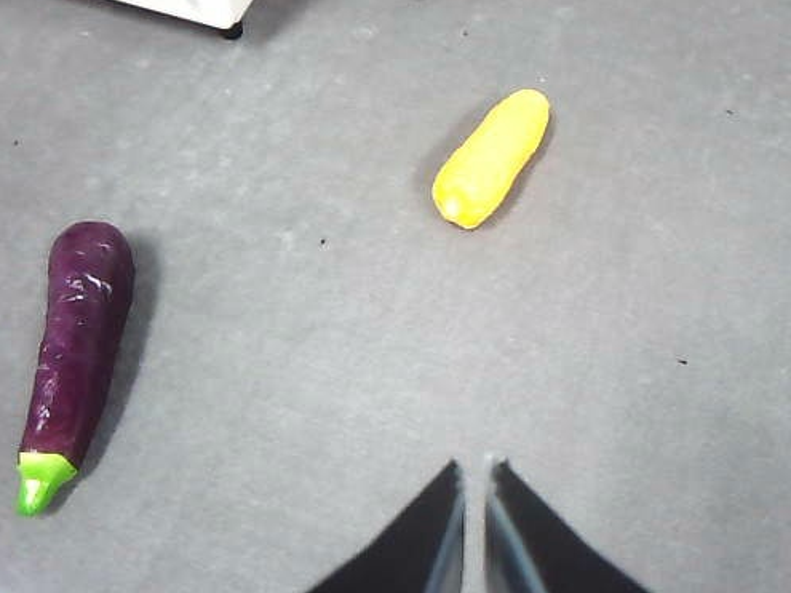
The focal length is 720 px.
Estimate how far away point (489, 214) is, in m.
0.482
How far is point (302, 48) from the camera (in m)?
0.556
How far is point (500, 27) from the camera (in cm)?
60.0
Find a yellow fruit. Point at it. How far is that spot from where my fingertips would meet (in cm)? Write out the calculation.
Where the fingertips would meet: at (483, 476), depth ≈ 13.4 cm
Yellow fruit: at (491, 155), depth ≈ 47.7 cm
Forward = object depth − fingertip depth = 47.7 − 13.4 = 34.3 cm
Right of the fingertips ≈ 0.5 cm
Down from the fingertips ≈ -14.7 cm
Straight-line distance = √(forward² + right² + down²) = √(34.3² + 0.5² + (-14.7)²) = 37.3 cm
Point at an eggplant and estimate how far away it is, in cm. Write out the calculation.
Location: (77, 355)
Edge pixels: (57, 492), (99, 222)
Size in pixels = √((99 − 57)² + (492 − 222)²) = 273 px
Actual size ≈ 15.2 cm
Depth = focal length × actual size ÷ size in pixels = 720 × 15.2 ÷ 273 = 40.1 cm
